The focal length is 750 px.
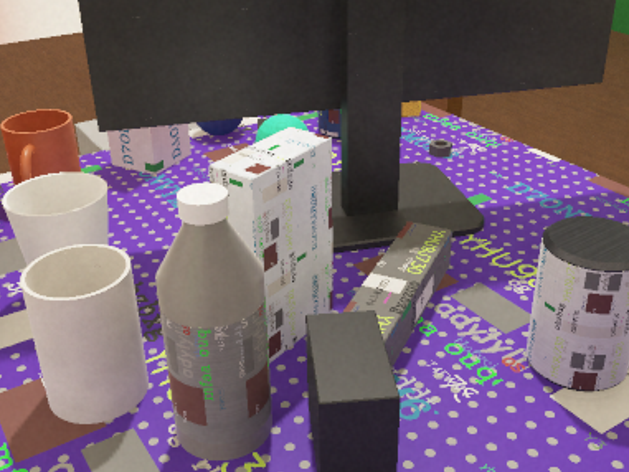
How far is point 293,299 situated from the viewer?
587 millimetres

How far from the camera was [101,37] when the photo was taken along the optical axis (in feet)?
2.171

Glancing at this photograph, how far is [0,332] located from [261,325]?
0.277 m

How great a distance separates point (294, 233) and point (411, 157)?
40.6 centimetres

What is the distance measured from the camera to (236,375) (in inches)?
18.52

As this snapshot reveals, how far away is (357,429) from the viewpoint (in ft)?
1.458

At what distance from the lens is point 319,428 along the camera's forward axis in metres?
0.441

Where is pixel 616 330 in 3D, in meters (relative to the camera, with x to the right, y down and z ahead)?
(0.209, 0.065, 0.523)

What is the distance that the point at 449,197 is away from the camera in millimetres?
812

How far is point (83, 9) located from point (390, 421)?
1.449 ft

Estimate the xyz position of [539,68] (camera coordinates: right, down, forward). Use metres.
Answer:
(0.233, -0.174, 0.777)

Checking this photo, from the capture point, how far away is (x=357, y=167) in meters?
0.753

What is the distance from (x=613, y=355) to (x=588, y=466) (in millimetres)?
84

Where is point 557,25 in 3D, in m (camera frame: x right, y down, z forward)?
(0.246, -0.213, 0.758)

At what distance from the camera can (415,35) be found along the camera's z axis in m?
0.728

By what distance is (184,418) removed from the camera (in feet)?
1.617
